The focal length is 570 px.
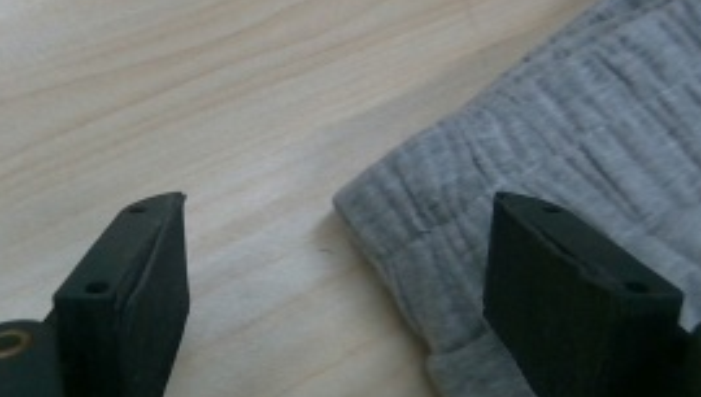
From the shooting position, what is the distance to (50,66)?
14.1 cm

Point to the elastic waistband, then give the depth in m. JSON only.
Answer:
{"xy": [575, 141], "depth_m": 0.137}

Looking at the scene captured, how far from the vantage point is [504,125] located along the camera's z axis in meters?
0.131

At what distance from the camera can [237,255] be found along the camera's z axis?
5.39 inches

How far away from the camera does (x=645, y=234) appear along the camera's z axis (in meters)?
0.131

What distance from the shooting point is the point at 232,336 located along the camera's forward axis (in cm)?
13.0

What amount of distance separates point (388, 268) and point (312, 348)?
0.030 metres

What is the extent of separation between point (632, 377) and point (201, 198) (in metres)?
0.101

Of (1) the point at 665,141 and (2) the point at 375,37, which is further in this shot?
(2) the point at 375,37

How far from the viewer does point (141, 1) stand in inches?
6.12

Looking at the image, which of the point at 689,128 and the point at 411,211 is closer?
the point at 411,211

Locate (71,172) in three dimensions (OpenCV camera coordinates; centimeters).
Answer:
(-6.9, -0.6, 13.2)

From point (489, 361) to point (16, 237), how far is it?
4.19 inches

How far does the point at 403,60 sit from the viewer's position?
17.3cm

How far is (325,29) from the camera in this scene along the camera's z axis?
0.169 metres

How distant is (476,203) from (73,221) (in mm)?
92

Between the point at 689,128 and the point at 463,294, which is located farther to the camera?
the point at 689,128

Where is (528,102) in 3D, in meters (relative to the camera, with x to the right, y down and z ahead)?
(0.041, -0.023, 0.137)
